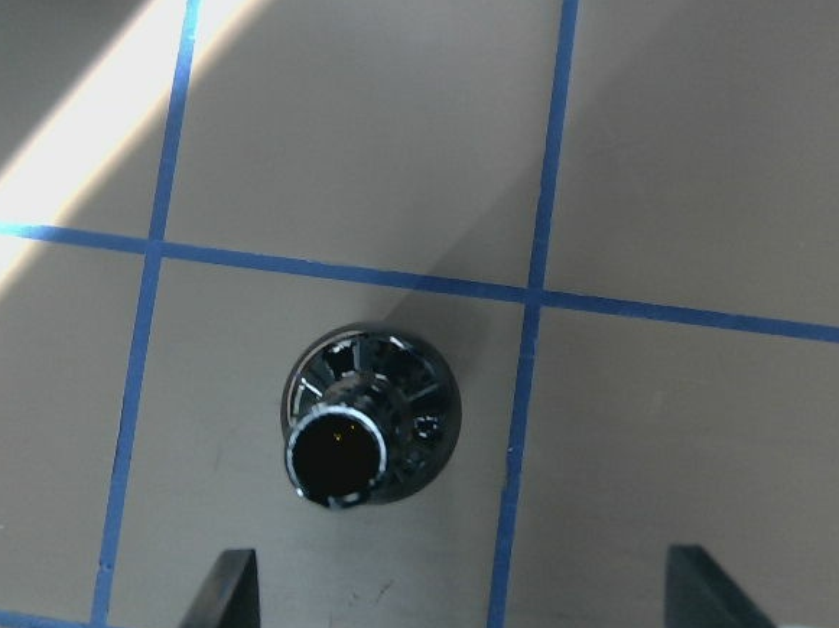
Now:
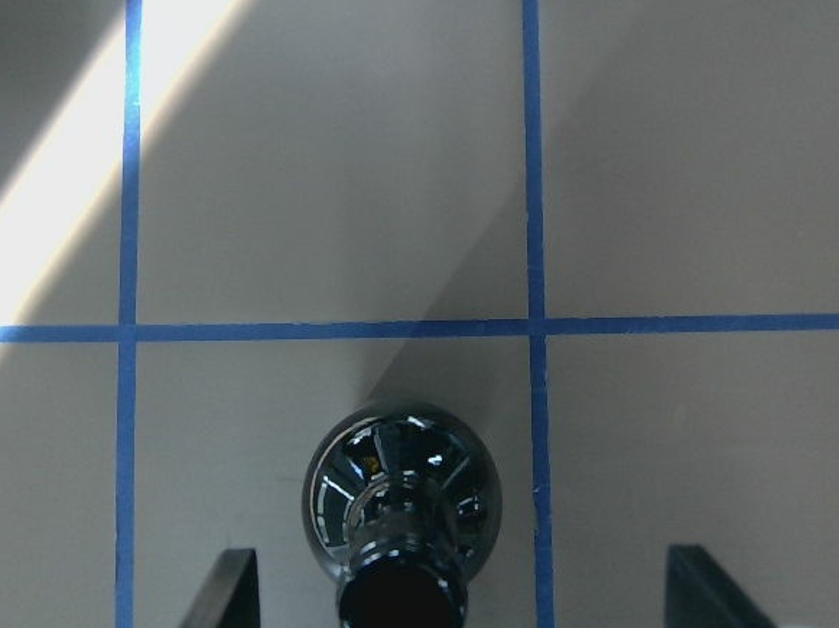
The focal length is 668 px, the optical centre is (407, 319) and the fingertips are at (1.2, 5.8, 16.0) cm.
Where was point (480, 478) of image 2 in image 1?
[444, 406]
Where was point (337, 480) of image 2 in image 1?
[313, 381]
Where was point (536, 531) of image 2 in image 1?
[504, 488]
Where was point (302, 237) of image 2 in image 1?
[325, 182]
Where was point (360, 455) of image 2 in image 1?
[338, 364]
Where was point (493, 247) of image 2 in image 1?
[503, 216]
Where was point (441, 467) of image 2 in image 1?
[410, 383]
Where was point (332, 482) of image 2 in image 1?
[309, 384]
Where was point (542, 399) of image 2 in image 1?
[528, 365]
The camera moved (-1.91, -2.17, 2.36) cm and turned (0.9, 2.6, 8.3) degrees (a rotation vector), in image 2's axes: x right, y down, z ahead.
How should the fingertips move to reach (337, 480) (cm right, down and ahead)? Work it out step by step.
Match in image 1: (313, 381)
Lens distortion: small
Without the rotation = (313, 381) rotated by (-0.9, -2.6, -8.3) degrees = (293, 407)
Disparity in y = 407 − 480 = -73 px
Pixels from centre = 407 − 319 = 88 px
Depth = (focal length × move down − pixels from centre × move ahead) / disparity = (668 × (-2.17) − 88 × 2.36) / (-73) = (-1449.56 − 207.68) / (-73) = -1657.24 / (-73) = 22.7 cm
Right of the camera = (x − centre x) × depth / focal length = (337 − 407) × 22.7 / 668 = -2.4 cm
Down from the camera = (y − centre y) × depth / focal length = (480 − 319) × 22.7 / 668 = 5.5 cm
From the fingertips = (right, down, depth) − fingertips = (-2.4, 5.5, 22.7) − (1.2, 5.8, 16.0) = (-3.6, -0.3, 6.7) cm
Between the fingers? no
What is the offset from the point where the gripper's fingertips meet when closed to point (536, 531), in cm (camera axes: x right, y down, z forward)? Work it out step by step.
Match in image 1: (504, 488)
Lens distortion: small
Without the rotation = (504, 488) rotated by (-0.9, -2.6, -8.3) degrees = (498, 484)
Disparity in y = 484 − 531 = -47 px
Pixels from centre = 484 − 319 = 165 px
Depth = (focal length × move down − pixels from centre × move ahead) / disparity = (668 × (-2.17) − 165 × 2.36) / (-47) = (-1449.56 − 389.4) / (-47) = -1838.96 / (-47) = 39.1 cm
Right of the camera = (x − centre x) × depth / focal length = (536 − 407) × 39.1 / 668 = 7.6 cm
Down from the camera = (y − centre y) × depth / focal length = (531 − 319) × 39.1 / 668 = 12.4 cm
From the fingertips = (right, down, depth) − fingertips = (7.6, 12.4, 39.1) − (1.2, 5.8, 16.0) = (6.4, 6.6, 23.1) cm
Between the fingers? no
